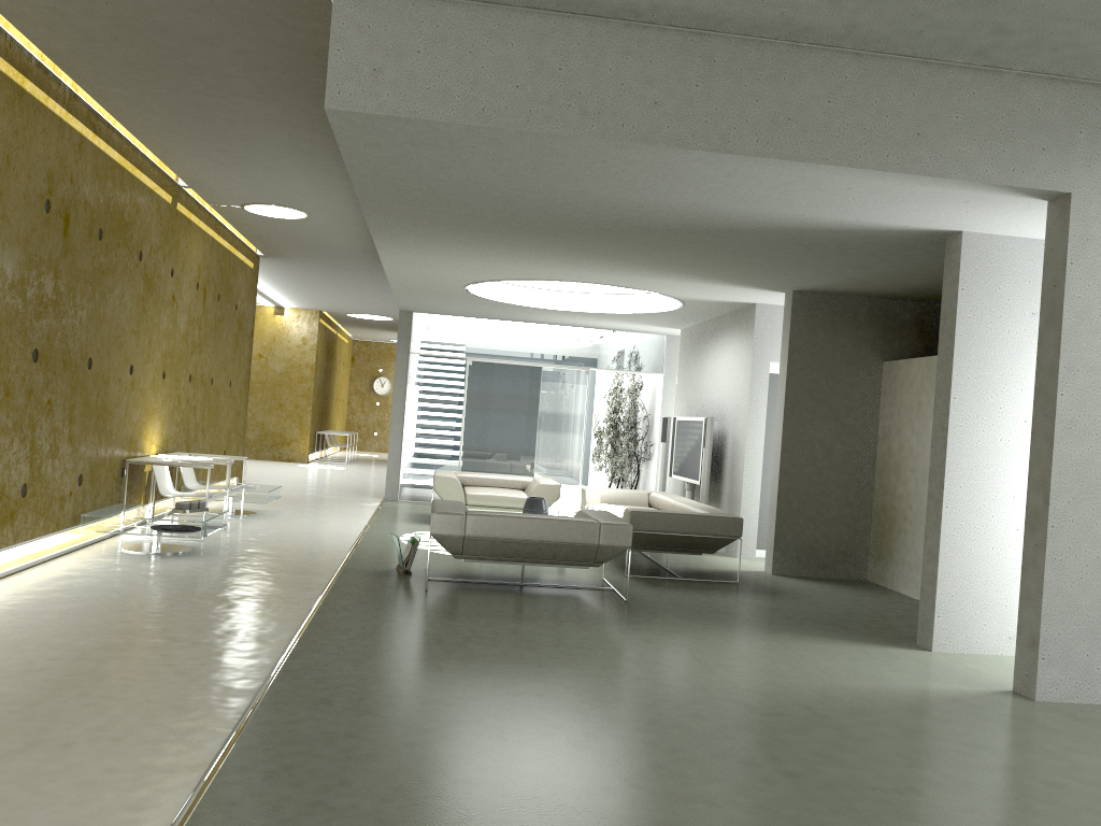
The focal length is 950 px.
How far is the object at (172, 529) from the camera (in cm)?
758.9
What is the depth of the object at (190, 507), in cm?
794.6
